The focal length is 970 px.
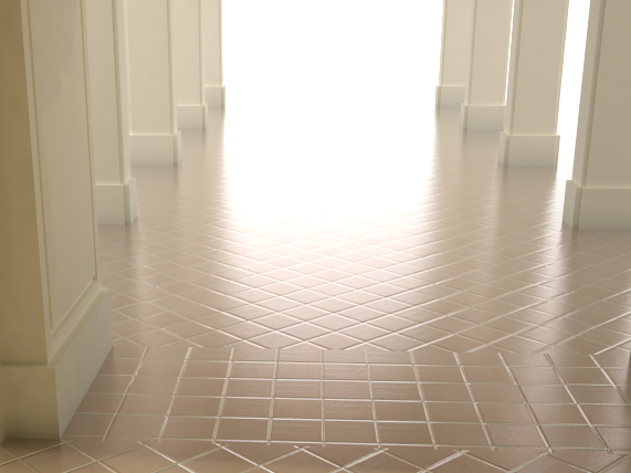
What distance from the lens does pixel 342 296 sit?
781 centimetres

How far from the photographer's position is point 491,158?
1462cm

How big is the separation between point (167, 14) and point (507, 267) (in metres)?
6.92

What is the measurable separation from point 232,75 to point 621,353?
2415cm

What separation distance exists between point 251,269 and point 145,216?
249cm

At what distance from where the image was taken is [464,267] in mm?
8702

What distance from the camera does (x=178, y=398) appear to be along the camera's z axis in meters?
5.73

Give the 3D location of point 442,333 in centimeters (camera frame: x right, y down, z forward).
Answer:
(91, 70, 699)

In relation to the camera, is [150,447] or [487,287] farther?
[487,287]

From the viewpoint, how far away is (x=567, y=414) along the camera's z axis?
18.5 feet

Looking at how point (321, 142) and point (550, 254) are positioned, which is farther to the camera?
point (321, 142)

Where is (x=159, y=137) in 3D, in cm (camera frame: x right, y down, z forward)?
(-223, -140, 1384)

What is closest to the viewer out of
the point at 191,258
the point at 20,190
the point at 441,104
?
the point at 20,190

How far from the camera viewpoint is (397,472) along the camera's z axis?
4877 mm

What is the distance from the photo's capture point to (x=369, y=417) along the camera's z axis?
5.53m

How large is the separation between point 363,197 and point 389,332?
16.1ft

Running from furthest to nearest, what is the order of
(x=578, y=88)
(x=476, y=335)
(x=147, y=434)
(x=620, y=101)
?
(x=578, y=88) → (x=620, y=101) → (x=476, y=335) → (x=147, y=434)

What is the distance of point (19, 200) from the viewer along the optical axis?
4.88 m

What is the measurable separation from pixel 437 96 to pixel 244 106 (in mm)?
4153

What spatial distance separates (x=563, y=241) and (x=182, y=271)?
379 centimetres

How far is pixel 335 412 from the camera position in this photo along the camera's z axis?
18.3 ft

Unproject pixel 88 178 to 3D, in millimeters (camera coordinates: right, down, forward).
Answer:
(-1435, -368, 6092)

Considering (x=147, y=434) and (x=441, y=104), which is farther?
(x=441, y=104)
